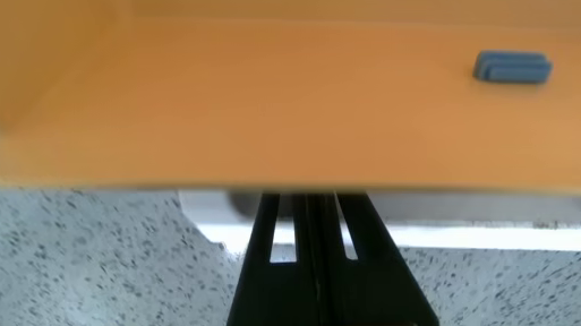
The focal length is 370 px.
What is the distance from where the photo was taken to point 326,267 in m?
0.085

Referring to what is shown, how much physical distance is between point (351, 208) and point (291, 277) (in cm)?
2.7

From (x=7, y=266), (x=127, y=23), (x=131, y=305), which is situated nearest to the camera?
(x=127, y=23)

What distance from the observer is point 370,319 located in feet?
0.238

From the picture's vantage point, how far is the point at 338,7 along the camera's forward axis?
103 millimetres

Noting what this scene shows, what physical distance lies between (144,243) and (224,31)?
10.5cm

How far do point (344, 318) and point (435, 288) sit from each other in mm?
136

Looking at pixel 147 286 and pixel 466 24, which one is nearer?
pixel 466 24

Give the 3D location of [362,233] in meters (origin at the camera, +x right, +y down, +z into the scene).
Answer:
(0.018, 0.018, 0.093)

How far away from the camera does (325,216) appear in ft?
0.312

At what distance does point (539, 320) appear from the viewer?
0.211 m

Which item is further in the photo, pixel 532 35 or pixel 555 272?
pixel 555 272

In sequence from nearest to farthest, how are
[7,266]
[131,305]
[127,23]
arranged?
[127,23] < [7,266] < [131,305]

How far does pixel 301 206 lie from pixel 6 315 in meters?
0.197

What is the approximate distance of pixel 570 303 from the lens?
0.659ft

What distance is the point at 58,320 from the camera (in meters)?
0.197

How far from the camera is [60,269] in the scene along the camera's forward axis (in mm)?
170

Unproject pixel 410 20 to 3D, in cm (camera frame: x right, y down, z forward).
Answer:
(3.4, -4.1, 10.6)

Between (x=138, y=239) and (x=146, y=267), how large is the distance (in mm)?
20

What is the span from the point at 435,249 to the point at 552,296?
81 mm

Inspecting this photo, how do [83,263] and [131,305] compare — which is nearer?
[83,263]

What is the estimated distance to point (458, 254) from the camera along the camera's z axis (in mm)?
172

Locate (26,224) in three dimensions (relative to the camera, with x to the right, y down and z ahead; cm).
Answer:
(-11.3, 2.6, 15.1)
